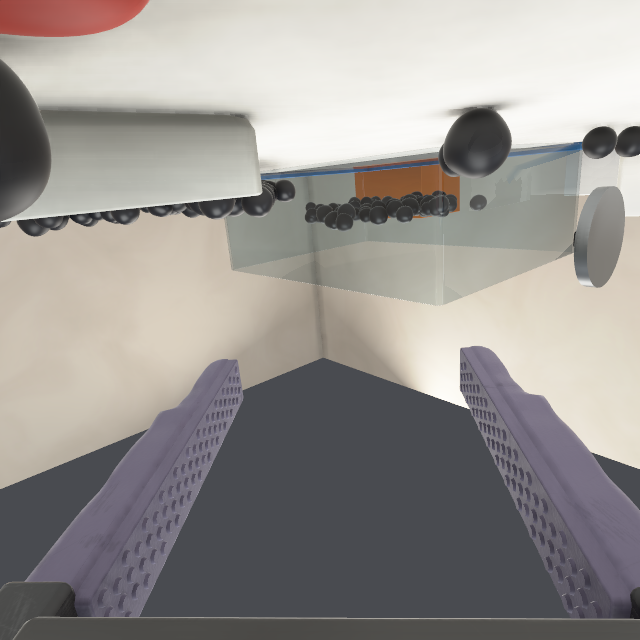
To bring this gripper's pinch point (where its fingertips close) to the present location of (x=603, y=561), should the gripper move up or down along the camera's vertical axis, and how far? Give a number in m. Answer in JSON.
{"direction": "down", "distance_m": 0.019}

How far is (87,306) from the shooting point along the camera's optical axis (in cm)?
192.5

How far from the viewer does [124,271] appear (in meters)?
2.000

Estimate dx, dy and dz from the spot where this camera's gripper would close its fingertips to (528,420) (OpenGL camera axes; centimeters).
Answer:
(4.1, -0.5, 5.6)

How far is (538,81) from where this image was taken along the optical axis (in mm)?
147

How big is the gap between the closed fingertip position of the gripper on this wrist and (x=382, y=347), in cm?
231.5

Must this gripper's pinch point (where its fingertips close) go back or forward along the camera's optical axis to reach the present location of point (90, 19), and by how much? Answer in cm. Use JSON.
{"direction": "back", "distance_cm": 14.7}

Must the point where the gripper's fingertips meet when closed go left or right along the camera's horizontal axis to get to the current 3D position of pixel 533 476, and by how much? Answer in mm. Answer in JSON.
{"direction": "right", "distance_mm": 35}

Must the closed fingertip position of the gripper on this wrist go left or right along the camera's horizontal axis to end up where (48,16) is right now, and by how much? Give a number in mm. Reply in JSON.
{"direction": "left", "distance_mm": 21}

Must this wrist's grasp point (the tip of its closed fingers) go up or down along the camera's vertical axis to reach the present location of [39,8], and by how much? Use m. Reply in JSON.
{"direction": "up", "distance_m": 0.032}

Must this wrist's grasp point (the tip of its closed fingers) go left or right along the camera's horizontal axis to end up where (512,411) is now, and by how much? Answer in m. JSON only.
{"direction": "right", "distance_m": 0.040}

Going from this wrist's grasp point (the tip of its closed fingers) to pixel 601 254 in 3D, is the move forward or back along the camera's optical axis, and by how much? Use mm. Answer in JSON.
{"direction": "forward", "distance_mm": 145}

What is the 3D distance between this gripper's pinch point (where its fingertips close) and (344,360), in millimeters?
2582

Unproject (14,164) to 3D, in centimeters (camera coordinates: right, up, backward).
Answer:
(-4.2, 2.1, -6.2)

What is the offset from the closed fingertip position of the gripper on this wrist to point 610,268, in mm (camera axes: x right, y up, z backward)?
(203, 58, -162)

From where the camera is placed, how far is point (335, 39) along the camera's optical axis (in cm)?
8.4

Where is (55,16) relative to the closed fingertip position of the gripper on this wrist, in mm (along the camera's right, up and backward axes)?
(-21, 32, 148)
